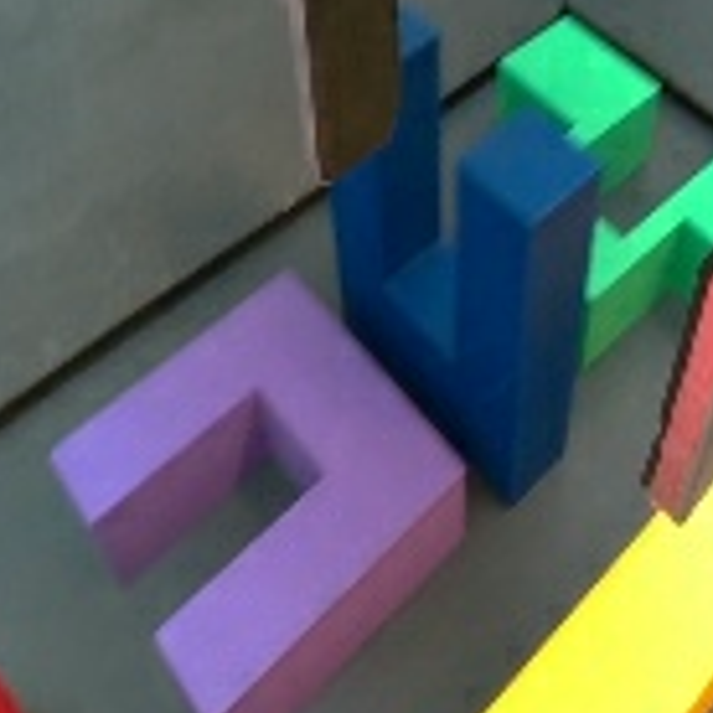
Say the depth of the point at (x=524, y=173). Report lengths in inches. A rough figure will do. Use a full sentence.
Relative to the camera, the point at (x=524, y=173) sits at a depth of 9 in.
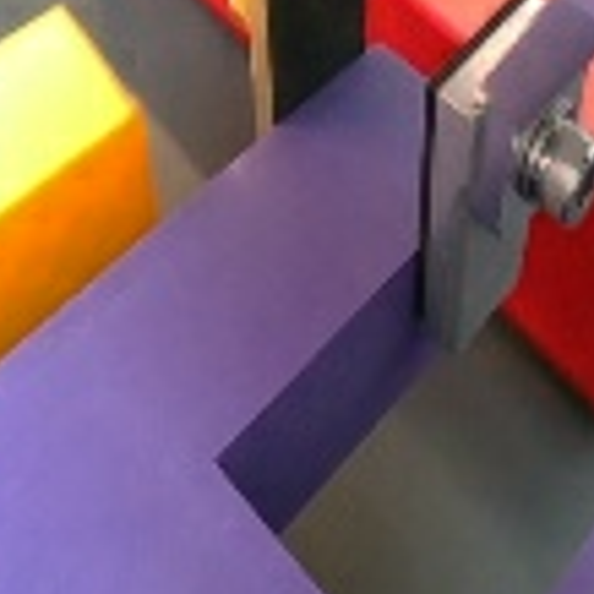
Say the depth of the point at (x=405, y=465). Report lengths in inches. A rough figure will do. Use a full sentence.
Relative to the camera, the point at (x=405, y=465) sits at a depth of 8 in.
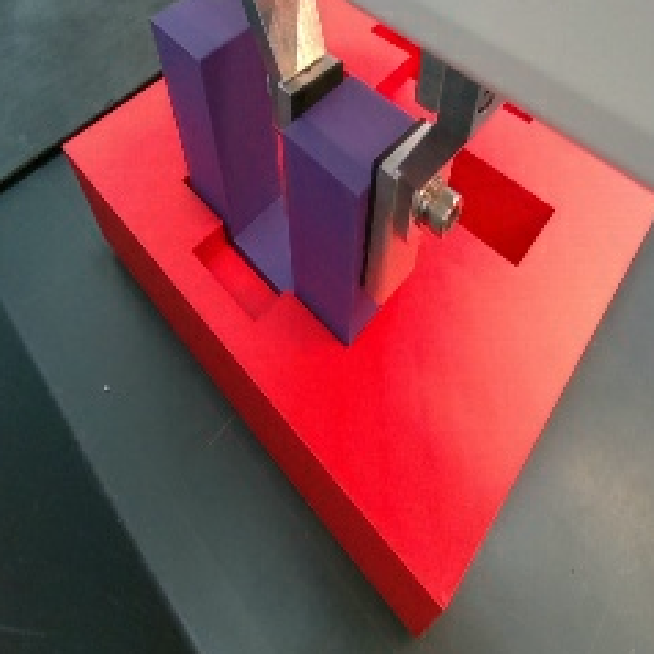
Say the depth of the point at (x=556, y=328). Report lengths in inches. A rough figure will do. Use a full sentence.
Relative to the camera, the point at (x=556, y=328) sits at a depth of 6 in.
